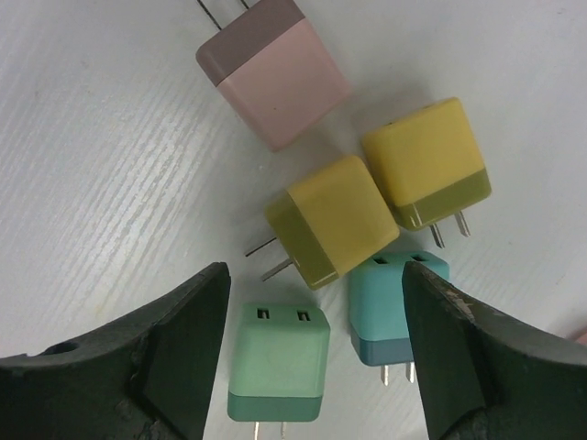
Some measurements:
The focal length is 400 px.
**So which is further, the spot at column 586, row 280 or the spot at column 140, row 183?**
spot at column 586, row 280

**So which is further, the spot at column 97, row 130 or the spot at column 134, row 352?**
spot at column 97, row 130

**the depth at the spot at column 249, row 239? (Unit: centimetres) Leave out the unit.**
18.0

**depth of the spot at column 480, row 206
(Unit: centimetres) Leave out the unit.**
18.9

**Please tell me the depth of the spot at column 370, row 293 as seen from the camera. (Unit: centimetres) Leave out the unit.**
16.6

**Tell me the distance between the spot at column 370, row 293 and the spot at column 134, row 352. (Unit: centimetres) Leave out the unit.**
11.0

